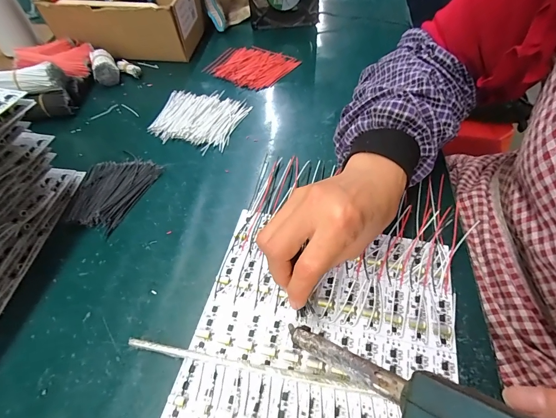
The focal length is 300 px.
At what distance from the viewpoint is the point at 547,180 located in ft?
0.678

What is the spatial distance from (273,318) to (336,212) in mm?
108

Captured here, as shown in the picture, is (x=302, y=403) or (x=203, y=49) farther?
(x=203, y=49)

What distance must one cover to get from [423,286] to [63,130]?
47.5 centimetres

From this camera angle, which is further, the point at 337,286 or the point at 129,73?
the point at 129,73

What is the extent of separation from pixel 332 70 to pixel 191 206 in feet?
1.041

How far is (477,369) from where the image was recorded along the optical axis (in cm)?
21.9

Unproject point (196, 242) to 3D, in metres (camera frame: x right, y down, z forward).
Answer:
(-0.080, 0.032, 0.298)

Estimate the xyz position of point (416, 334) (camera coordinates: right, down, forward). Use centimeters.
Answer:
(10.7, 9.6, 23.4)

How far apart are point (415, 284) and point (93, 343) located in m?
0.268

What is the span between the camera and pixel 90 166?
36.7cm

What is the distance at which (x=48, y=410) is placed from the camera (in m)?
0.217

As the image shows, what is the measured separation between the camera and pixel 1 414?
0.718 feet

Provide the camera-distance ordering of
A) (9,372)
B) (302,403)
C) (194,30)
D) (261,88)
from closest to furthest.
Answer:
(302,403), (9,372), (261,88), (194,30)

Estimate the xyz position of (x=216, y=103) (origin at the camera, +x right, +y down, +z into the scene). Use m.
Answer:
(-0.085, -0.145, 0.419)

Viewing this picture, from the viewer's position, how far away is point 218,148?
376mm

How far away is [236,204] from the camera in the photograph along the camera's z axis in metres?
0.321

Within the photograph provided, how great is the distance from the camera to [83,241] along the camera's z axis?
30.2 centimetres

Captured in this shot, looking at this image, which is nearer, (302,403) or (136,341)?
(302,403)

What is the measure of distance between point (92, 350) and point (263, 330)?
13.6 centimetres

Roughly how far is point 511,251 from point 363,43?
396mm

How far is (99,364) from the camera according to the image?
234 mm

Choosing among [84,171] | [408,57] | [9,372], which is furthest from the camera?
[84,171]
